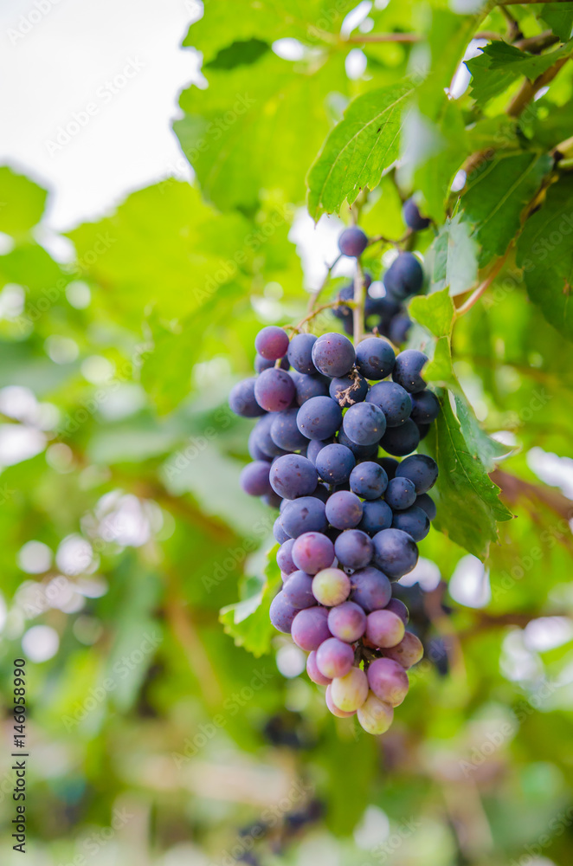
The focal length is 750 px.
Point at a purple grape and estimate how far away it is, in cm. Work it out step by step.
Pixel: (395, 552)
Edge pixels: (385, 529), (403, 575)
Span in the image = √((403 - 385)² + (575 - 529)²) = 49 px
True span ≈ 1.9 cm
Distance = focal length · true span / span in the image = 750 · 1.9 / 49 = 29.1 cm
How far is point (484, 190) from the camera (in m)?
0.357
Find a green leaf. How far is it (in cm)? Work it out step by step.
Pixel: (464, 479)
Edge pixels: (447, 392), (479, 557)
Span in the image = √((479 - 447)² + (557 - 392)²) = 168 px
True span ≈ 7.0 cm
Distance = focal length · true span / span in the image = 750 · 7.0 / 168 = 31.2 cm
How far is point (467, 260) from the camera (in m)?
0.342
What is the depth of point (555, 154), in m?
0.366
